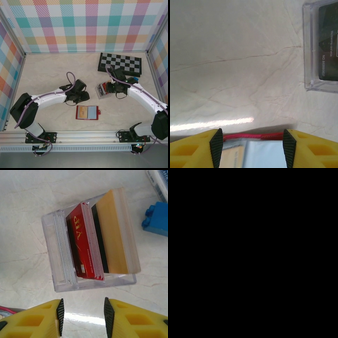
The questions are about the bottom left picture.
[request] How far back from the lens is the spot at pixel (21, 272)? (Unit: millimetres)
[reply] 238 mm
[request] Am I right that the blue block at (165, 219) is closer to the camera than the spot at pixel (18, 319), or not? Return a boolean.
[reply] False
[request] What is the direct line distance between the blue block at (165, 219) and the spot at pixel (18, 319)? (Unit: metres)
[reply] 0.181 m
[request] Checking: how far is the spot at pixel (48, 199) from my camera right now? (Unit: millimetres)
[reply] 227 mm
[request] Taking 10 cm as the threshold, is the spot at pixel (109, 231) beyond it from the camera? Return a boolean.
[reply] True
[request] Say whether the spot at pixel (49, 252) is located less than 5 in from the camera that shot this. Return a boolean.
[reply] False
